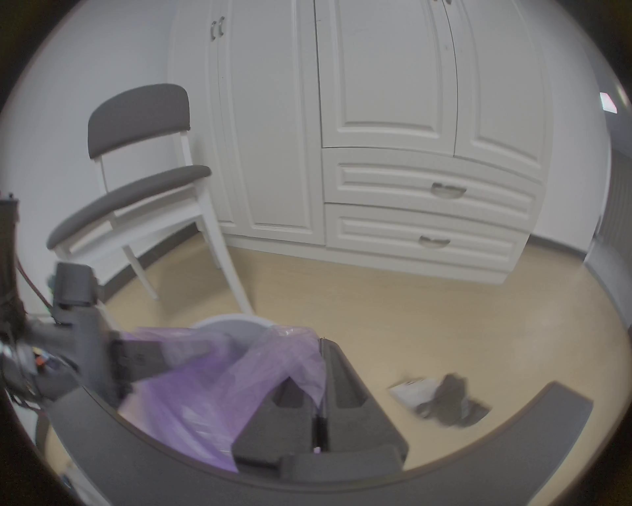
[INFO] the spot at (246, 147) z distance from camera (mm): 554
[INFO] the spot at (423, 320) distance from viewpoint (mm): 448
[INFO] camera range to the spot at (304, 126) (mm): 463
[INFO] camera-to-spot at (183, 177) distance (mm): 239
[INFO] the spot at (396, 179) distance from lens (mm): 461
